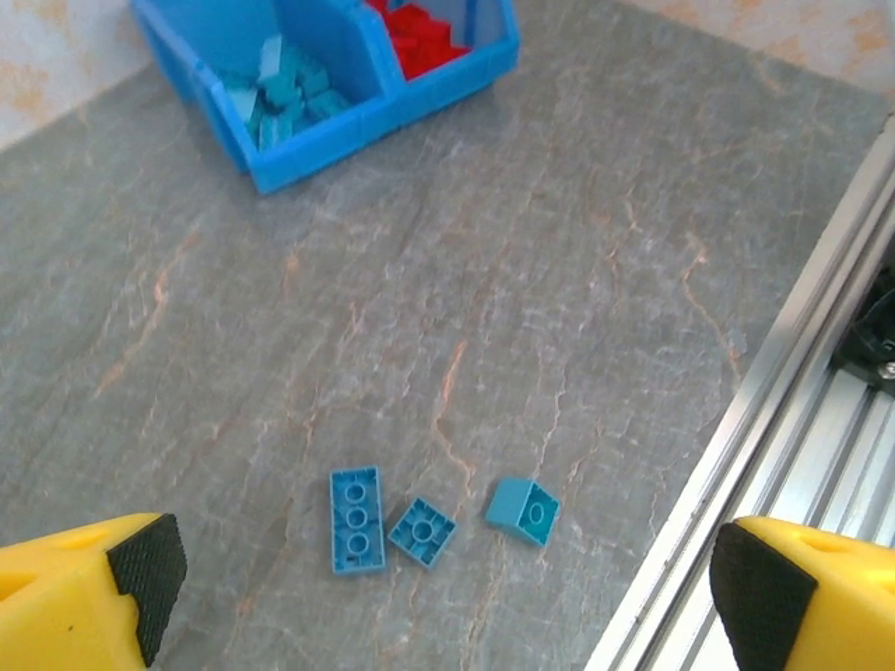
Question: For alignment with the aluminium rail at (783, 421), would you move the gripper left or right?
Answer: Right.

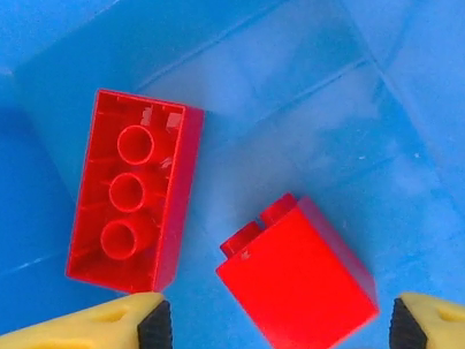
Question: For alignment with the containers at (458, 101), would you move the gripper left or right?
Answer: Right.

